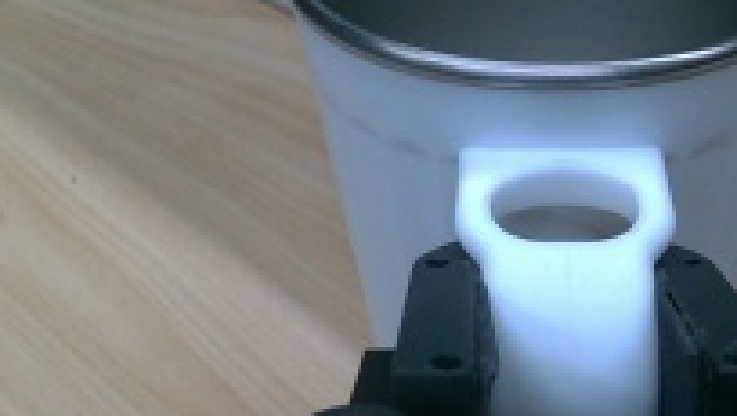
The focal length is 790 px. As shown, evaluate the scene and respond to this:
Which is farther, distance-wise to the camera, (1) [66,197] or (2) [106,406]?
(1) [66,197]

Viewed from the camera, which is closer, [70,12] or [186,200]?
[186,200]

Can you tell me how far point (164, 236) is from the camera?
0.259 m

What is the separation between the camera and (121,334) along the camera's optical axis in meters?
0.237

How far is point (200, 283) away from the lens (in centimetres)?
24.5

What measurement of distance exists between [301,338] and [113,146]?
0.359ft

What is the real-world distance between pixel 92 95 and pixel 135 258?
0.274 ft

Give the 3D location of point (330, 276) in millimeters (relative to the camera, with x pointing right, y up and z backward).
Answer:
(-10, -21, -240)

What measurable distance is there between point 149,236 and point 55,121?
0.072 m

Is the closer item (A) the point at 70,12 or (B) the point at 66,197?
(B) the point at 66,197

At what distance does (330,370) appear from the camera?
219 mm

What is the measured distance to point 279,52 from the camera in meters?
0.314

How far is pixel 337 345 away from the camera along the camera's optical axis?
8.81 inches

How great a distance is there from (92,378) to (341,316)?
0.229 ft

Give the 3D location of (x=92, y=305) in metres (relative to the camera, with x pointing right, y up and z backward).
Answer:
(-0.080, -0.029, -0.245)

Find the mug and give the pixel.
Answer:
(558, 85)

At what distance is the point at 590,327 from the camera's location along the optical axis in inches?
3.08

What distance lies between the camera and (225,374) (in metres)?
0.223
